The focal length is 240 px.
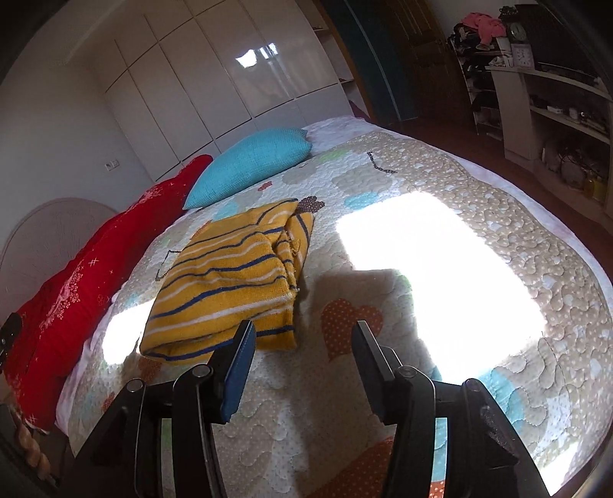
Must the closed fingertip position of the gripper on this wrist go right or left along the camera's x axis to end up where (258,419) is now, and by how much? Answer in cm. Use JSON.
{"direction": "left", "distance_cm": 3.7}

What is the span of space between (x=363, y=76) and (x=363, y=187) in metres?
2.90

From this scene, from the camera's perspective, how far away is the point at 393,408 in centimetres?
6.5

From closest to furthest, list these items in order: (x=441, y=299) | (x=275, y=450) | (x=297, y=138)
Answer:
(x=275, y=450) → (x=441, y=299) → (x=297, y=138)

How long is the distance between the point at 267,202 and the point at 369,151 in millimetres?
250

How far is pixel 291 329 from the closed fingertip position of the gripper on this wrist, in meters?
0.07

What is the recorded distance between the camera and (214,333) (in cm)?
21.2

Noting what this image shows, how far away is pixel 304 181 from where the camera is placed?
487 mm

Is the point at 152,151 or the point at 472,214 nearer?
the point at 472,214

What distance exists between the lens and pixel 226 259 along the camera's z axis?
248 millimetres

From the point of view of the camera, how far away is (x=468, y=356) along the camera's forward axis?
5.03 inches

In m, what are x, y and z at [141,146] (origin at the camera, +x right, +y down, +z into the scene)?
(-1.681, -1.230, 1.800)

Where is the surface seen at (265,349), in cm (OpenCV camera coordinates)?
(-3.2, 7.5, 19.7)

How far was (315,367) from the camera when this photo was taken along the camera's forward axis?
180mm

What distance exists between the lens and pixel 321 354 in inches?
7.32

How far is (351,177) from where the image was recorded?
0.41m

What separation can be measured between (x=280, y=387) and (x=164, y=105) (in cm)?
251.7

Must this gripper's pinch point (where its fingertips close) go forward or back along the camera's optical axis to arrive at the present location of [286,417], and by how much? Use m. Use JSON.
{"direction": "forward", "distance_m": 0.027}

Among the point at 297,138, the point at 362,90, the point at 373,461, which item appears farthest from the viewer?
the point at 362,90

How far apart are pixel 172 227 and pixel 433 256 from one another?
0.80m

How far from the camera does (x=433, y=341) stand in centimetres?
15.0

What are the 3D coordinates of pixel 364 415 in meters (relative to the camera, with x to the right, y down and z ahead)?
(0.043, 0.104, 0.134)

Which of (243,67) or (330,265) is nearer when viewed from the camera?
(330,265)

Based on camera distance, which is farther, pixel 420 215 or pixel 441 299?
pixel 420 215

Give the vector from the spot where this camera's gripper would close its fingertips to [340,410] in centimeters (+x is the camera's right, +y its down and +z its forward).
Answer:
(2.6, 6.8, 1.5)

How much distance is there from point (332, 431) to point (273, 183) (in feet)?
1.76

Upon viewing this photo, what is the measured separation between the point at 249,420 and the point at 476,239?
27.2 cm
